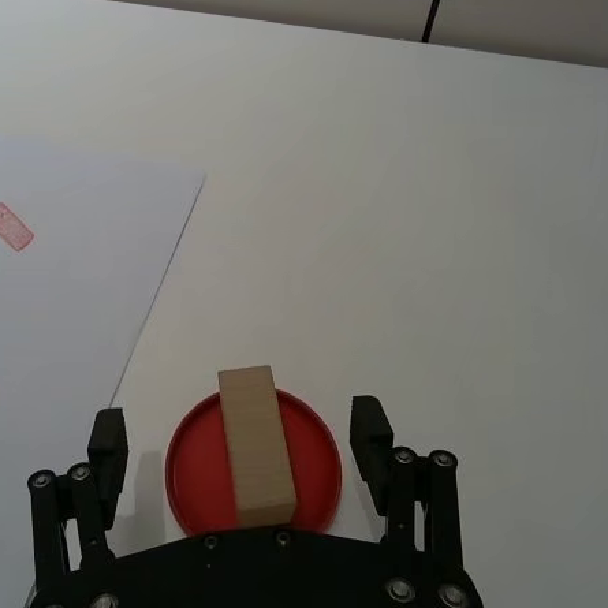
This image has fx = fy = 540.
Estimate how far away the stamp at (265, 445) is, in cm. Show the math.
Actual span ≈ 1.8 cm
Endpoints: (228, 451), (286, 442)
Span in the image = sqrt((286 - 228)^2 + (451 - 442)^2) = 59 px
Distance = focal length * actual span / span in the image = 540 * 1.8 / 59 = 16.5 cm
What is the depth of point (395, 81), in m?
0.307
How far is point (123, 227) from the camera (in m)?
0.265
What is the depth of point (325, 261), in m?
0.250
